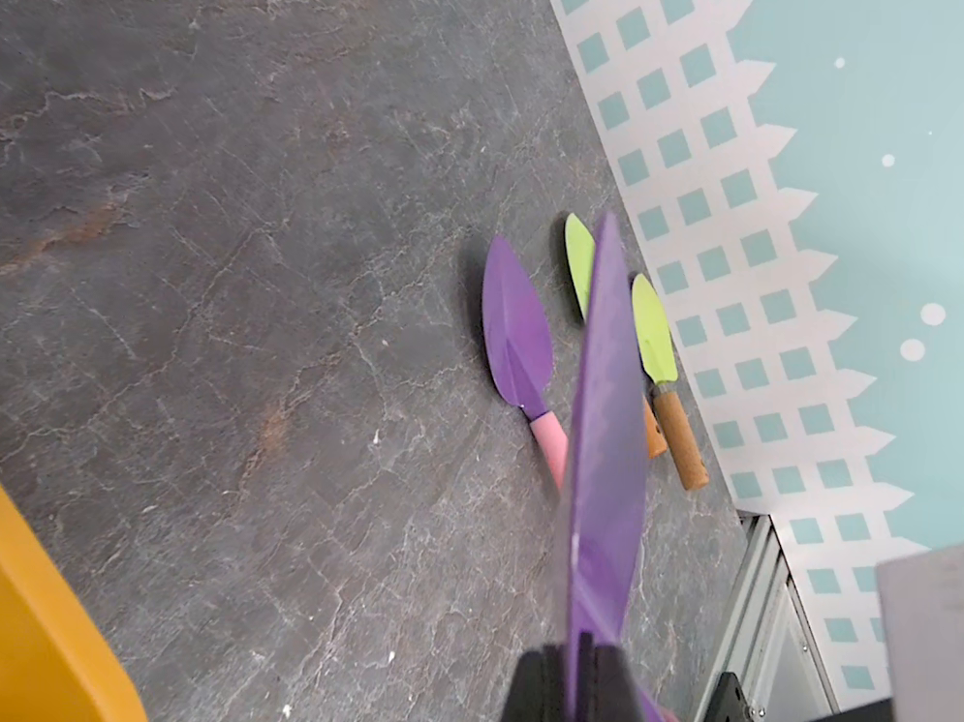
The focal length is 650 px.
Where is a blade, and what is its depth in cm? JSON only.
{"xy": [520, 352], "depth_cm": 43.1}
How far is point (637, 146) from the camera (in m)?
0.695
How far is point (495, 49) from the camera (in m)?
0.508
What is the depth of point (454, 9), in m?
0.477
